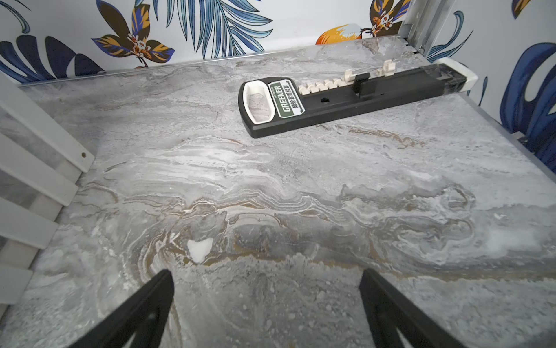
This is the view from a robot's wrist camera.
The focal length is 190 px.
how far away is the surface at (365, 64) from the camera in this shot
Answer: 0.298 meters.
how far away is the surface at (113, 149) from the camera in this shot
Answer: 0.234 meters.
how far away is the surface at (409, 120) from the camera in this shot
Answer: 0.225 meters.
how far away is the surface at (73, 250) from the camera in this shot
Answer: 0.165 meters.
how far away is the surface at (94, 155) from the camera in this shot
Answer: 0.230 meters.
